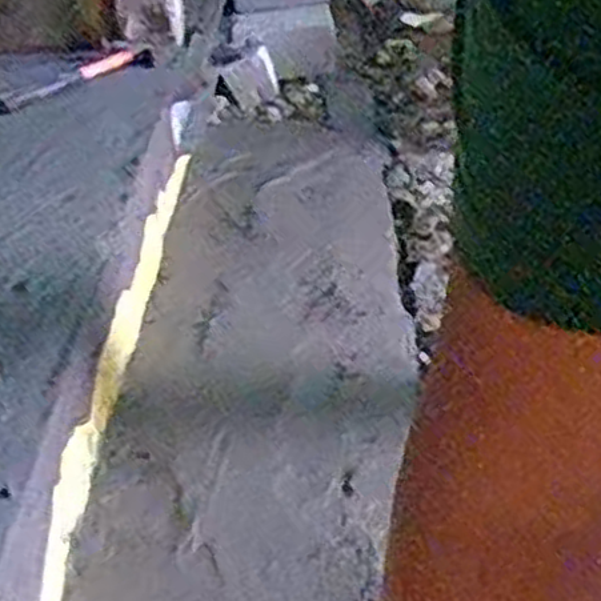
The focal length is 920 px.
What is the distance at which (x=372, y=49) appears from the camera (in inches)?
74.36

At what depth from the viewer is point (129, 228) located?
0.94 meters

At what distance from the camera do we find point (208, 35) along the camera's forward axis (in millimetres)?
1489

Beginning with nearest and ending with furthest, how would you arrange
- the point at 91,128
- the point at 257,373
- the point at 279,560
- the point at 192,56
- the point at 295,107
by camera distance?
the point at 279,560, the point at 257,373, the point at 91,128, the point at 192,56, the point at 295,107

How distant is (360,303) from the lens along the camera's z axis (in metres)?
1.00

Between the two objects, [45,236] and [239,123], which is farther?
[239,123]

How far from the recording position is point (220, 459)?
780 mm

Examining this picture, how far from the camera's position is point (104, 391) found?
843mm

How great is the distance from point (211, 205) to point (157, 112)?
136 mm

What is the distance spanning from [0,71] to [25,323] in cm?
54.9

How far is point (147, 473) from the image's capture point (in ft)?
2.48

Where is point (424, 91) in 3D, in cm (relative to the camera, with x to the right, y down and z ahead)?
(21.5, -36.4, 159.9)

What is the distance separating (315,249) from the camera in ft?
3.58

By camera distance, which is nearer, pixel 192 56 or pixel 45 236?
pixel 45 236

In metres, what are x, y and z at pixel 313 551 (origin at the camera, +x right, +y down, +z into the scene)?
(0.010, 0.187, 0.693)

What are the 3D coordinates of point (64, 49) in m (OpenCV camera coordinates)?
(-0.338, -0.359, 1.319)

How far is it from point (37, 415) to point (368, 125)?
1.02 meters

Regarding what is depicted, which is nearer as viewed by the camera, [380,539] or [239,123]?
[380,539]

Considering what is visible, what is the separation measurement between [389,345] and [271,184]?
41.4 centimetres

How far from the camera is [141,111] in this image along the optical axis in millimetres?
1128

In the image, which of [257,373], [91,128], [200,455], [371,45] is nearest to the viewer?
[200,455]

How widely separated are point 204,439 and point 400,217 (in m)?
0.48

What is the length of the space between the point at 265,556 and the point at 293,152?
0.80 meters
